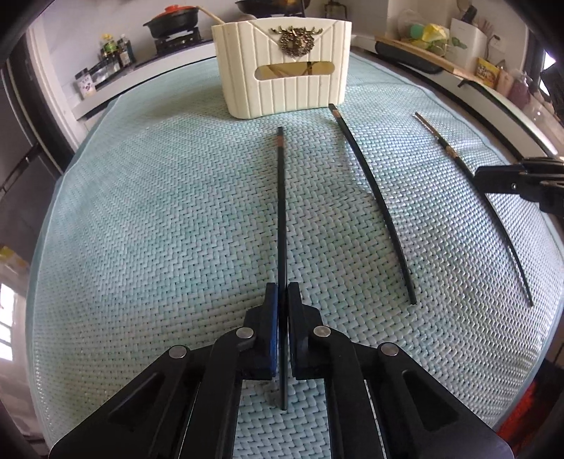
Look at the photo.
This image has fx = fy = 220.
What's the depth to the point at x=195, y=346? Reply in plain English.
Depth: 113 mm.

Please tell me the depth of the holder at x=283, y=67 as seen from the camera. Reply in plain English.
It's about 193 mm away.

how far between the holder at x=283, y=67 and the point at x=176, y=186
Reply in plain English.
Close to 175 mm.

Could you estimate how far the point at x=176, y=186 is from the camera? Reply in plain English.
Looks like 186 mm.

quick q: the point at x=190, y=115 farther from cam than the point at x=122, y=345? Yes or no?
Yes

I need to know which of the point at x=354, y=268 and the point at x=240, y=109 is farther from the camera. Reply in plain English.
The more distant is the point at x=240, y=109.

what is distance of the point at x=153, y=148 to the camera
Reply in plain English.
Around 230 mm.

